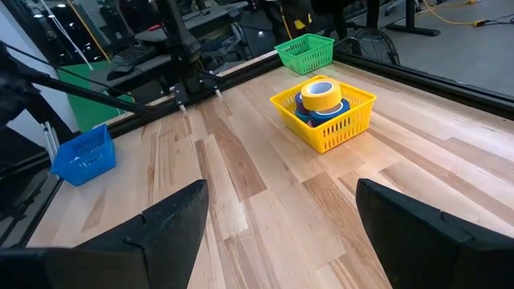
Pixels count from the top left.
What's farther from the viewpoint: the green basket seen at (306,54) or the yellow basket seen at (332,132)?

The green basket

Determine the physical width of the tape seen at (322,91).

57 millimeters

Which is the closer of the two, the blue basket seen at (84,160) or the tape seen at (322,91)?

The tape

